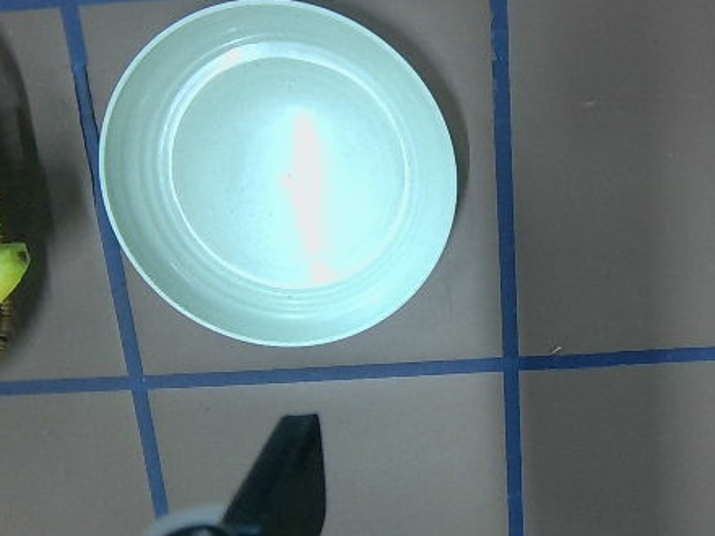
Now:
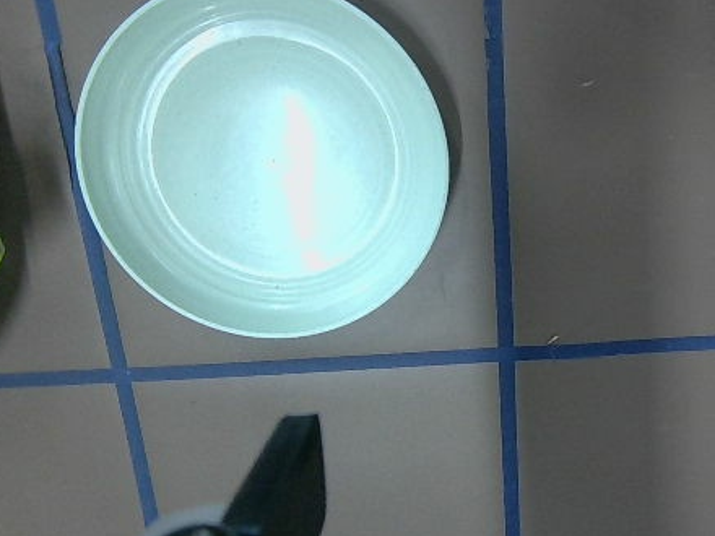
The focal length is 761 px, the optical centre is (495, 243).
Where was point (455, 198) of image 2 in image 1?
[463, 213]
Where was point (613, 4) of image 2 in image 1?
[615, 27]
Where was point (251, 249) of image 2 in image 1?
[265, 261]
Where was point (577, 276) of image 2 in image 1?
[580, 289]
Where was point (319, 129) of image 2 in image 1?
[332, 145]
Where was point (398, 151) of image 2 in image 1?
[408, 168]
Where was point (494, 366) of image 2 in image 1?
[499, 375]
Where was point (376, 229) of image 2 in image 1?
[386, 242]
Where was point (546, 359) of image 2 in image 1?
[550, 370]
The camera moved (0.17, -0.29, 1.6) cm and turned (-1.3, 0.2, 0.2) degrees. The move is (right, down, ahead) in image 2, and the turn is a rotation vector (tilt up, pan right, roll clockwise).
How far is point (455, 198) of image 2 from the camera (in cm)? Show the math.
Same point in image 1: (463, 213)
Lens distortion: small
With the camera's turn undone = (463, 213) rotated by (1.3, -0.2, -0.2) degrees = (460, 196)
Disparity in x = 460 - 455 = 5 px, too small to triangulate
Depth ≈ 44.0 cm
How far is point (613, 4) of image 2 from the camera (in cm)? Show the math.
Same point in image 1: (615, 27)
Lens distortion: small
With the camera's turn undone = (615, 27) rotated by (1.3, -0.2, -0.2) degrees = (612, 8)
Disparity in y = 8 - 4 = 4 px, too small to triangulate
Depth ≈ 40.9 cm
